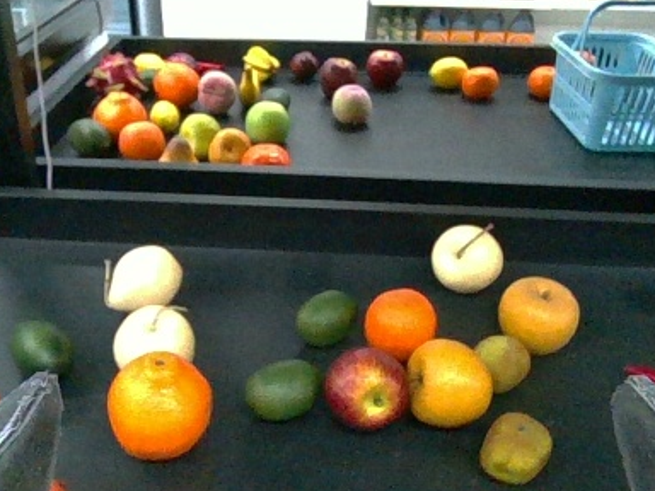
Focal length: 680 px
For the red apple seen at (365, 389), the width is 8 centimeters.
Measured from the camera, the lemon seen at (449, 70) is 178 centimeters away.
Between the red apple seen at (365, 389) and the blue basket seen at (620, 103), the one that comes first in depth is the red apple.
